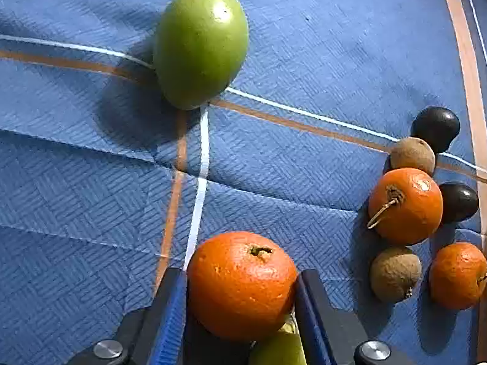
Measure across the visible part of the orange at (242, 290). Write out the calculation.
Actual span ≈ 3.7 cm
Opposite edges: (242, 231), (242, 341)
Apparent span = 341 - 231 = 110 px
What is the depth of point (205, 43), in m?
0.129
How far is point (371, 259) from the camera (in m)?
0.171
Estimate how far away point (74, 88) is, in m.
0.139
